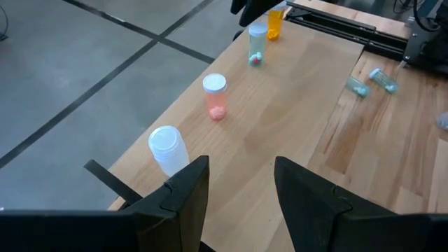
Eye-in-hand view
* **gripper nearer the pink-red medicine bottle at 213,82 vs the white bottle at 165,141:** the white bottle
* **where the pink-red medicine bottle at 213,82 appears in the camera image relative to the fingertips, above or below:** above
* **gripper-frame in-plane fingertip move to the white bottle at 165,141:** 6.8 cm left; 3.1 cm down
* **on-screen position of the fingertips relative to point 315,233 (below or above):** above
